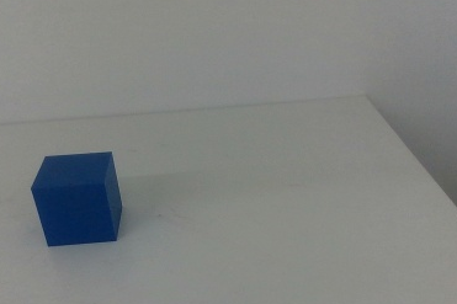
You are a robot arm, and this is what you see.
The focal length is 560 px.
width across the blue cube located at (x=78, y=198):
0.061 m.
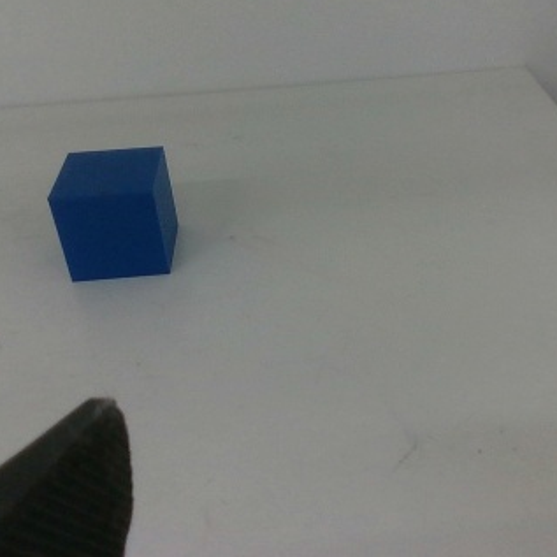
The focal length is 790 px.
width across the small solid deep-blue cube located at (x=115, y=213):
0.061 m.
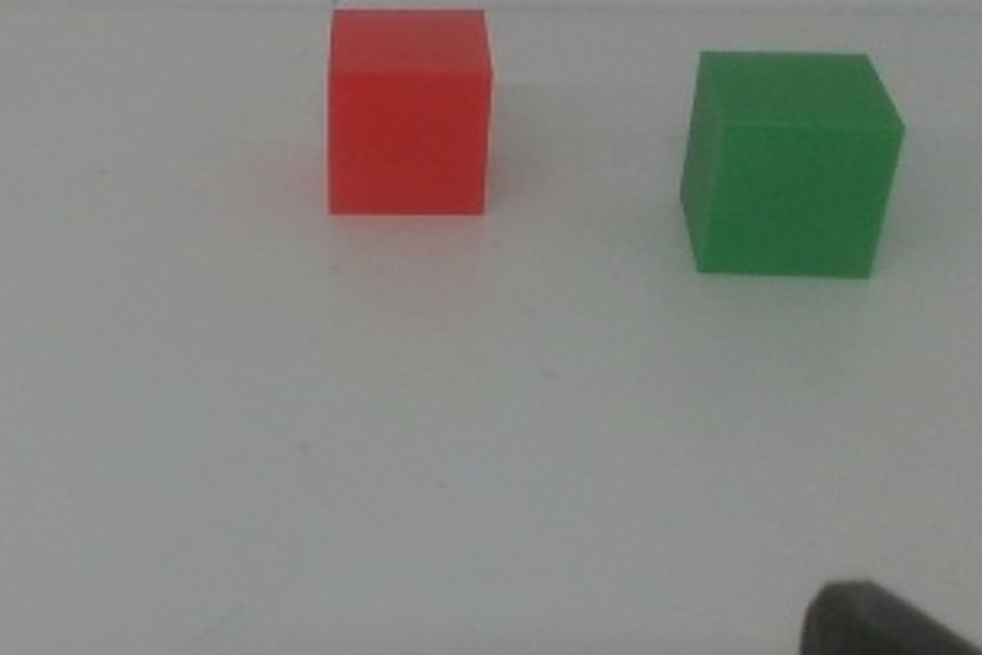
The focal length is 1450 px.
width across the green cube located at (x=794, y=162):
0.061 m.
